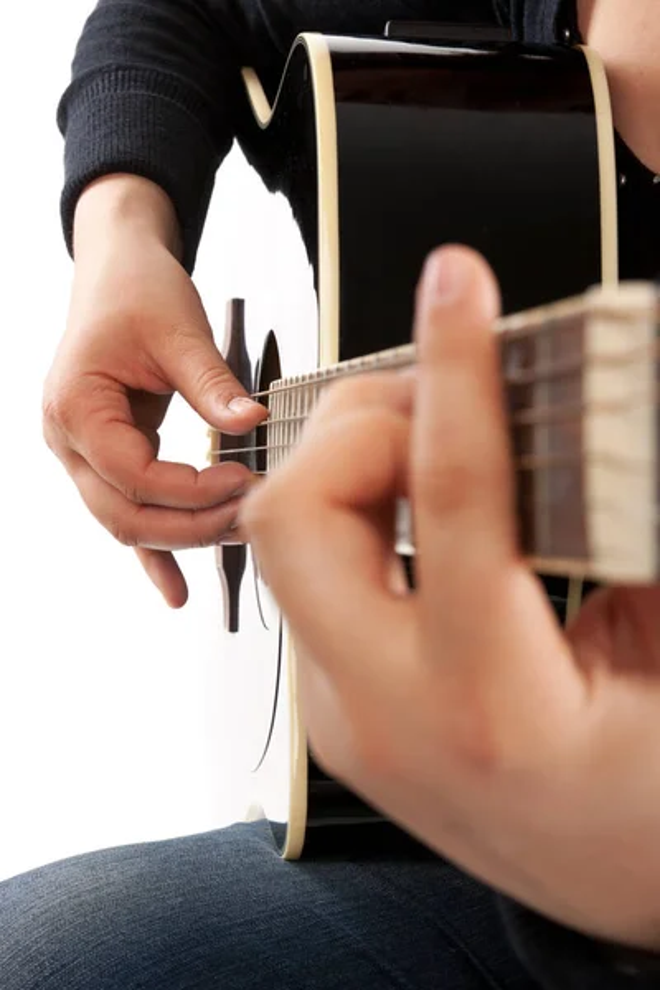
**What's the camera's distance to point [538, 174], in inches? Leave out the unit.**
25.6

**Tell me how far into the scene the acoustic guitar sits, measured from the camera. [inches] Leave out the unit.**
25.4

**Calculate the distance from the acoustic guitar at [355, 292] to point [545, 215]. [inches] Leave out the unit.**
3.2

